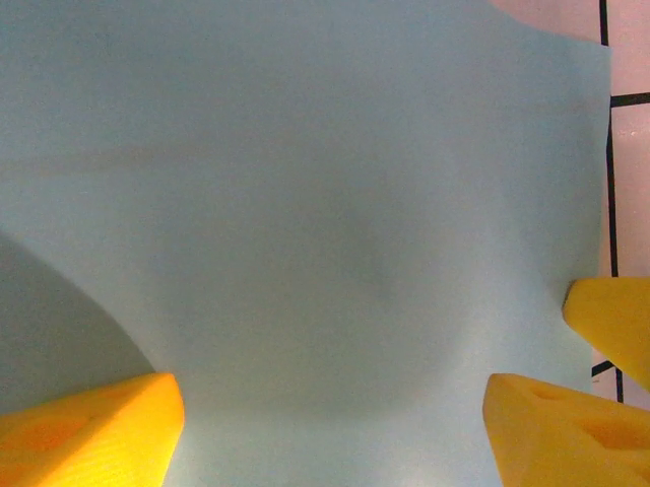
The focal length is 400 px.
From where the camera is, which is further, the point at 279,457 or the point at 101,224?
the point at 279,457

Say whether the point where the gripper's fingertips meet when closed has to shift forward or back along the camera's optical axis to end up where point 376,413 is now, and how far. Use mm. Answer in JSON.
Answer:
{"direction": "forward", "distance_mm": 22}

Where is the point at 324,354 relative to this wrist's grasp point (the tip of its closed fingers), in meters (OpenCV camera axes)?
(-0.001, -0.005, 0.014)

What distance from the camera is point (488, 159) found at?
124mm

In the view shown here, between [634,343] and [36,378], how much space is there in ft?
0.47

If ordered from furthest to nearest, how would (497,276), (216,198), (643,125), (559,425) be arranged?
(643,125) > (497,276) > (216,198) > (559,425)

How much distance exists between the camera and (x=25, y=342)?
8.1 cm

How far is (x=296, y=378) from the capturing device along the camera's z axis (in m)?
0.10

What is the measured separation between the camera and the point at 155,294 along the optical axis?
0.295 feet

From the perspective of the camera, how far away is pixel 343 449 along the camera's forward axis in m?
0.11

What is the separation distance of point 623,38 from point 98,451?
196mm

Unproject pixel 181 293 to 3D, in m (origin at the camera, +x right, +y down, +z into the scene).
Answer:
(-0.033, 0.011, 0.092)

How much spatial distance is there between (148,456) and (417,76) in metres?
0.11

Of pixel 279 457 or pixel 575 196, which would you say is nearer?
pixel 279 457

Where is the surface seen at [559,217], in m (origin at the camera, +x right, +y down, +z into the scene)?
(0.082, -0.010, 0.138)

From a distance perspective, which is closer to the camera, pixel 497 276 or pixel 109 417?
pixel 109 417

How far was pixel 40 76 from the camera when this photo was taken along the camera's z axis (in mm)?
78

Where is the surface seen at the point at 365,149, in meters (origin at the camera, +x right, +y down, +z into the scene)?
(0.011, -0.026, 0.107)

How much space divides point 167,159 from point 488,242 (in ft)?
0.32

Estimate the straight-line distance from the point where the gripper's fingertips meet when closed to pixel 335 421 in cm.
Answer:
2.3

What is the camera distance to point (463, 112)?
11.8cm

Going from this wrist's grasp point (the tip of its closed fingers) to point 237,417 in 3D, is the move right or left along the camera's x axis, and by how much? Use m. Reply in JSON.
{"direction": "left", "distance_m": 0.023}

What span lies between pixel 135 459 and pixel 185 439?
0.84 inches

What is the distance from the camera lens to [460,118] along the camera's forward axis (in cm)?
11.8

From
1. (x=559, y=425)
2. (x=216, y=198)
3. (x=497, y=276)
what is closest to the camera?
(x=559, y=425)

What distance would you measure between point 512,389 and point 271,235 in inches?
2.47

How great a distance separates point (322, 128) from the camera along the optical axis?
10.2 cm
